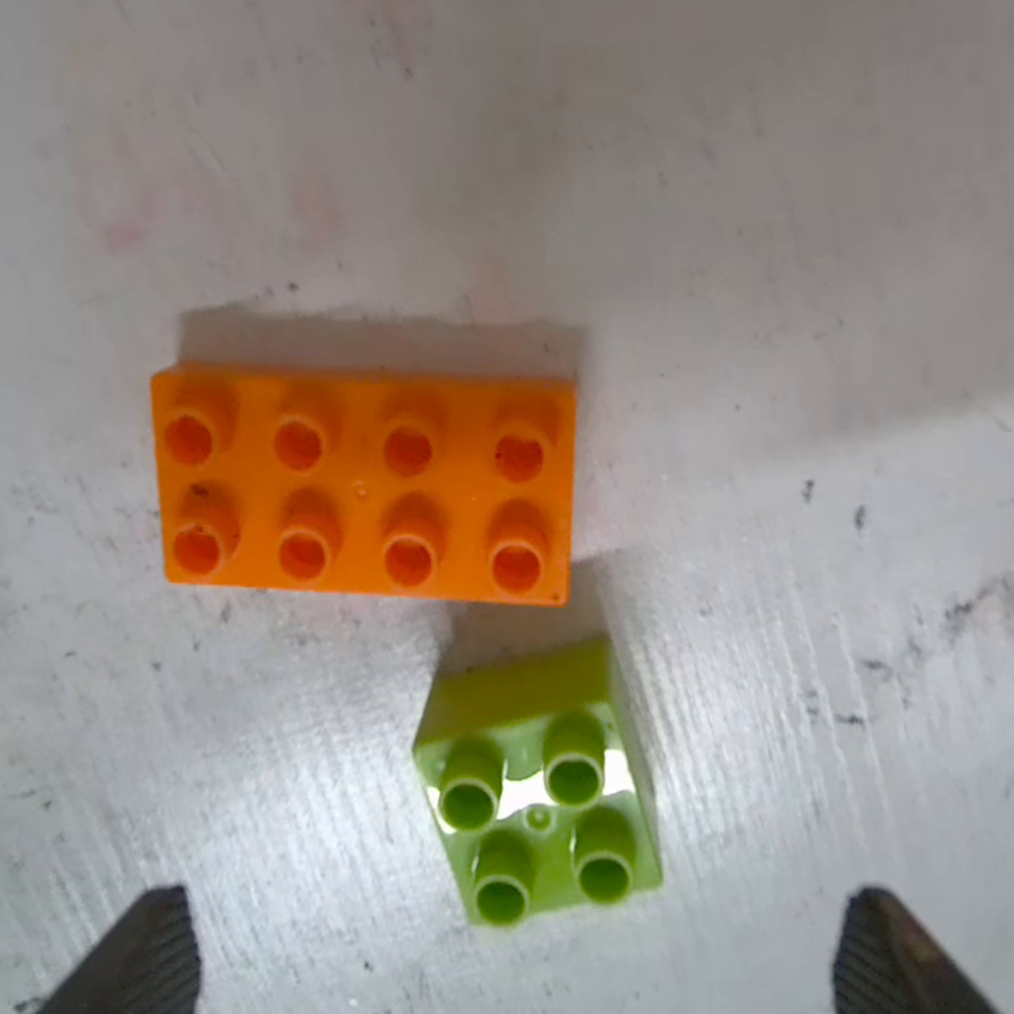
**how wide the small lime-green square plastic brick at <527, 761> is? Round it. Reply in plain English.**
It measures about 3 centimetres.

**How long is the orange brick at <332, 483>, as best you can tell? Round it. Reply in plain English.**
6 centimetres.

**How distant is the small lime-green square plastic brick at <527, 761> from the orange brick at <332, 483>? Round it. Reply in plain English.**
Close to 5 centimetres.

